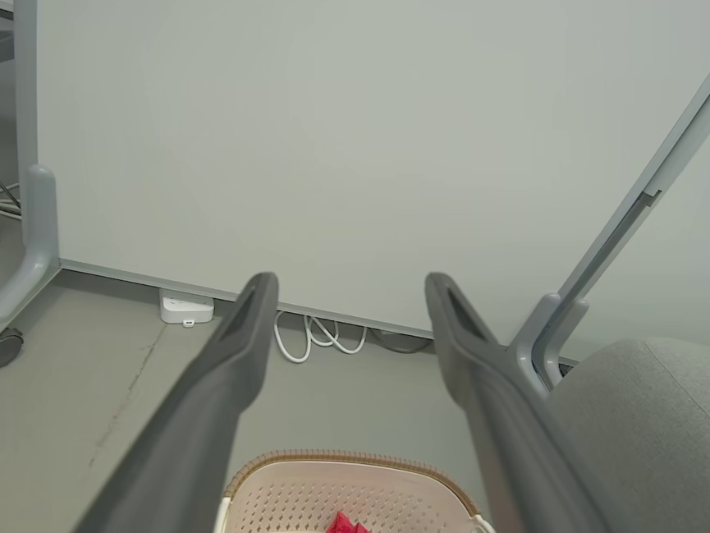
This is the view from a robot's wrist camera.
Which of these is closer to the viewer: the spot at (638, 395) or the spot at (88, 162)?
The spot at (638, 395).
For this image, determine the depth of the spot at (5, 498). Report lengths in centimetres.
45.9 cm.
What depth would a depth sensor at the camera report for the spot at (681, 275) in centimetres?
83.3 cm.
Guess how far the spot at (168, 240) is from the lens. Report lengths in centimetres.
68.7 cm.
